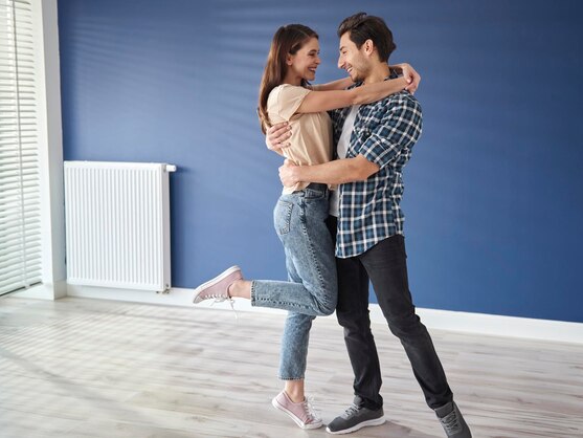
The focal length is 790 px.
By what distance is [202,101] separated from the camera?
452 centimetres

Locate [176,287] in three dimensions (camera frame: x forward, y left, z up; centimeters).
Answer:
(469, 69, -41)

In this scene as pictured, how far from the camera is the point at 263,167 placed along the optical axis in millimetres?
4442

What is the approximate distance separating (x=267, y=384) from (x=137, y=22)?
7.75 ft

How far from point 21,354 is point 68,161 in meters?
1.42

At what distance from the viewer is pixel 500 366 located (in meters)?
3.60

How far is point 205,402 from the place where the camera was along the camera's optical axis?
3.11 metres

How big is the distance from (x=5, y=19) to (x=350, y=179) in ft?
9.32

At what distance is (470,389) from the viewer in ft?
10.8

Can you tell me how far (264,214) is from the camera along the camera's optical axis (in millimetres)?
4477

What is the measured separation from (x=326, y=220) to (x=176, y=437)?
0.93 meters

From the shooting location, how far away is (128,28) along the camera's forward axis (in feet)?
15.1

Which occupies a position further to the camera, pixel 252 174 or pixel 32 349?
pixel 252 174

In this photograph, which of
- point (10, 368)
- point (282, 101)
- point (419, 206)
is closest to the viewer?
point (282, 101)

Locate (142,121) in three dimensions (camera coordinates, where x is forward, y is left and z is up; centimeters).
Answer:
(464, 88, 58)

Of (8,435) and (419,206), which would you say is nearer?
(8,435)

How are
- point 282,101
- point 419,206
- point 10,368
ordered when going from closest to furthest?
point 282,101, point 10,368, point 419,206

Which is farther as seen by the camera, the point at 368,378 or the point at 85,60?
the point at 85,60

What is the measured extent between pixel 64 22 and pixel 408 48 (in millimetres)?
2094

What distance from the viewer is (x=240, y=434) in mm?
2805

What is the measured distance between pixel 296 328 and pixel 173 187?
6.65ft

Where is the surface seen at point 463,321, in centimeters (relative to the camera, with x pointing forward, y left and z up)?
(413, -90, -54)

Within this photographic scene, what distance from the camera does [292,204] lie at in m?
2.67
